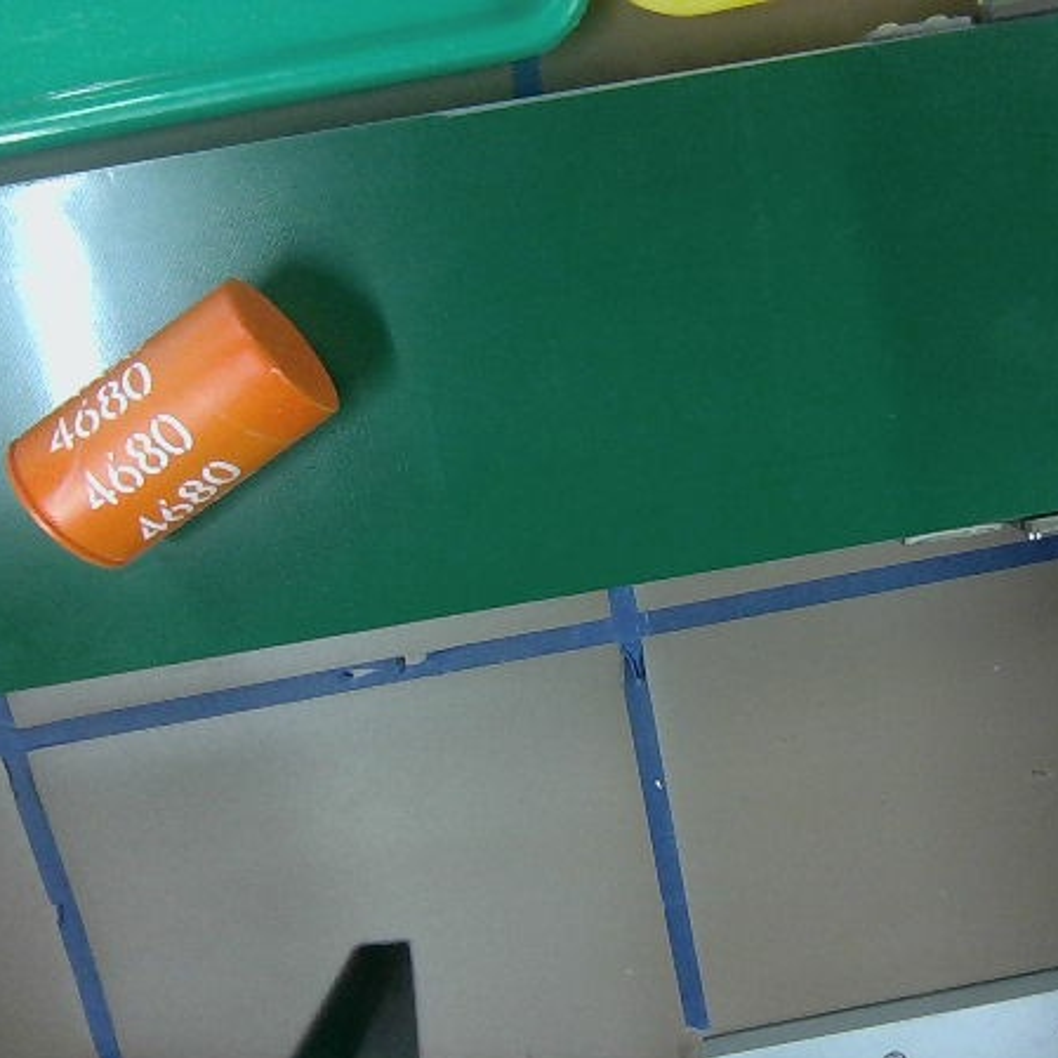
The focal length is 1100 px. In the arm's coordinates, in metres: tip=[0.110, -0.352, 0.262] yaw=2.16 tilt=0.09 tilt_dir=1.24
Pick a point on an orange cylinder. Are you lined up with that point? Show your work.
Orange cylinder: at (175, 425)
Spot straight below the gripper: (655, 593)
Gap right in the image ≈ -0.138 m
Gap up in the image ≈ 0.073 m
Image right, in the arm's axes = (cos(yaw), sin(yaw)) = (cos(2.16), sin(2.16)) = (-0.556, 0.831)
Image up, in the arm's axes = (-sin(yaw), cos(yaw)) = (-0.831, -0.556)
Move = gap right × image right + gap up × image up = -0.138 × (-0.556, 0.831) + 0.073 × (-0.831, -0.556) = (0.016, -0.155) m
Target = tip + move = (0.110, -0.352) + (0.016, -0.155) = (0.126, -0.507) m
Length of the move = √(0.016² + (-0.155)²) = 0.156 m
Lined up (within 0.02 m)? 0.156 ≥ 0.02, so no
